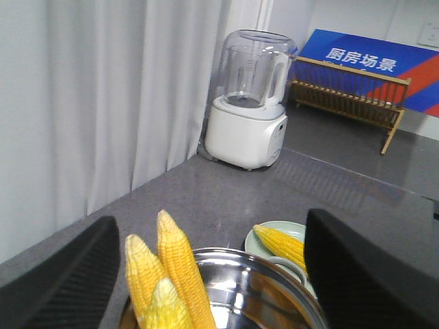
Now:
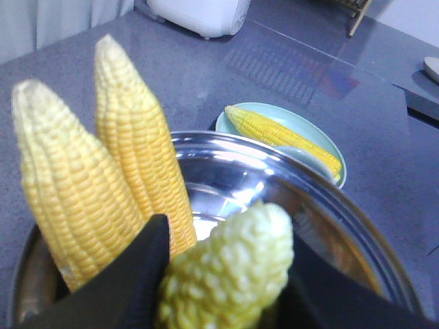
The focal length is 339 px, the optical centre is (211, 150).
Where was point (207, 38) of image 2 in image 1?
[249, 169]
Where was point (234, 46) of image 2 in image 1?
[273, 173]
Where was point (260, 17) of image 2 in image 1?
[297, 146]
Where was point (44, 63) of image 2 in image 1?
[136, 200]
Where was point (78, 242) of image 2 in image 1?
[145, 303]
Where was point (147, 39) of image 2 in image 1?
[205, 175]
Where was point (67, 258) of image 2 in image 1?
[141, 310]
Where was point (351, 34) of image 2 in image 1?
[383, 152]
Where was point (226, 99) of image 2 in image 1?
[260, 217]
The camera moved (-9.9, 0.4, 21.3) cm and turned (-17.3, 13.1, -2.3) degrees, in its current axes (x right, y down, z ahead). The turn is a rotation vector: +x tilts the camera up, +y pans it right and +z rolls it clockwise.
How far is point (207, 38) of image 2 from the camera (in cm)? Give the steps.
In image 1: (249, 169)
Lens distortion: small
Corrected for the turn = (249, 169) rotated by (17.3, -13.1, 2.3) degrees = (172, 64)
Disparity in x = 172 - 207 = -35 px
Pixels from centre = 172 - 211 = -39 px
Depth = (focal length * move right - pixels from centre * move ahead) / disparity = (339 * (-9.9) - (-39) * 21.3) / (-35) = (-3356.1 - (-830.7)) / (-35) = -2525.4 / (-35) = 72.2 cm
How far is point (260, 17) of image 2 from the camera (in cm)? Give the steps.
In image 1: (297, 146)
Lens distortion: small
Corrected for the turn = (297, 146) rotated by (17.3, -13.1, 2.3) degrees = (222, 43)
Disparity in x = 222 - 260 = -38 px
Pixels from centre = 222 - 211 = 11 px
Depth = (focal length * move right - pixels from centre * move ahead) / disparity = (339 * (-9.9) - 11 * 21.3) / (-38) = (-3356.1 - 234.3) / (-38) = -3590.4 / (-38) = 94.5 cm
